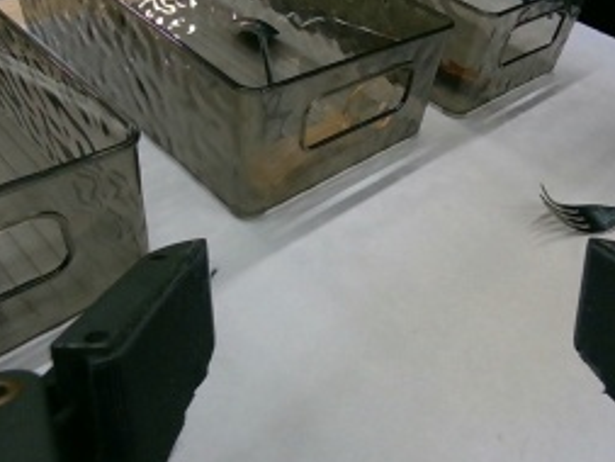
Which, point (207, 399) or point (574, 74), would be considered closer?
point (207, 399)

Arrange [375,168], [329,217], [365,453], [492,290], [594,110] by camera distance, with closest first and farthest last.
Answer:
[365,453] → [492,290] → [329,217] → [375,168] → [594,110]

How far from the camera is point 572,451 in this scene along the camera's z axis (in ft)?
0.66

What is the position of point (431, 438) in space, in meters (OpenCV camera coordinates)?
(0.048, 0.081, 0.202)

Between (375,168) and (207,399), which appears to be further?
(375,168)

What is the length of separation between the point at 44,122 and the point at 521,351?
0.25 metres

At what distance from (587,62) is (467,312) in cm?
34.8

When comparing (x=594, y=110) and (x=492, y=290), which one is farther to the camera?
(x=594, y=110)

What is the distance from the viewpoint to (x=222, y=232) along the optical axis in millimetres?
271

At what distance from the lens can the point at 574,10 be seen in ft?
1.30

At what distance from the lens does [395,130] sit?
32.4 cm

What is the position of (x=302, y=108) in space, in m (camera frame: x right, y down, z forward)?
(-0.002, -0.057, 0.248)

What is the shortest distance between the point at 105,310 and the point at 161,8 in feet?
1.38

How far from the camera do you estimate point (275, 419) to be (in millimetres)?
203

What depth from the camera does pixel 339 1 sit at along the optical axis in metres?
0.36

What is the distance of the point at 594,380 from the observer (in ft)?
0.74

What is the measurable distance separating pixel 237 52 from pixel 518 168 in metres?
0.22

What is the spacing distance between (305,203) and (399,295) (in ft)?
0.25

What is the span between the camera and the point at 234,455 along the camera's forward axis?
0.630 ft

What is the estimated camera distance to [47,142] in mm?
279

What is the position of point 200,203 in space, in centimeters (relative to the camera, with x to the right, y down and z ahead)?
(-5.6, -1.5, 28.3)

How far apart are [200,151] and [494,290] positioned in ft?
0.54

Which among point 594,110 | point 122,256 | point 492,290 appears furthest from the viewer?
point 594,110
